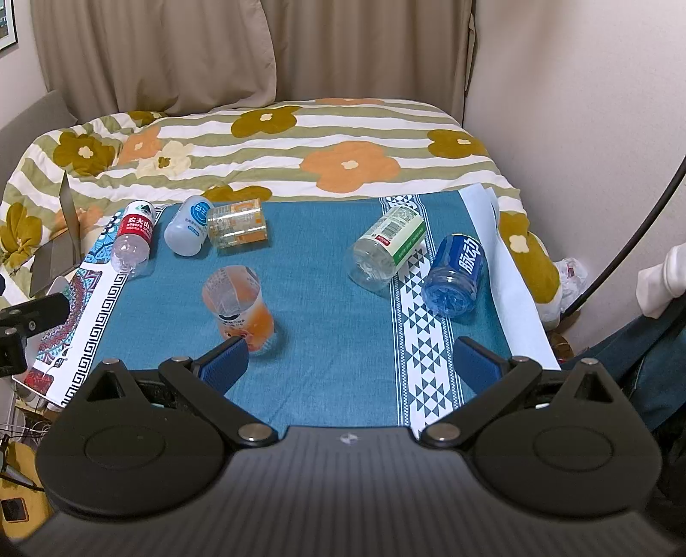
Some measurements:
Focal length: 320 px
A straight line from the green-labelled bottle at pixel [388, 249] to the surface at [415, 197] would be 20.7 cm long.
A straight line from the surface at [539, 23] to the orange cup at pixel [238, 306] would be 110.8 cm long.
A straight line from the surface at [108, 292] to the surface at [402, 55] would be 142.5 cm long.
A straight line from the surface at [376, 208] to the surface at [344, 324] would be 20.8 cm long.
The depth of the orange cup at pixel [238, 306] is 26.9 cm.
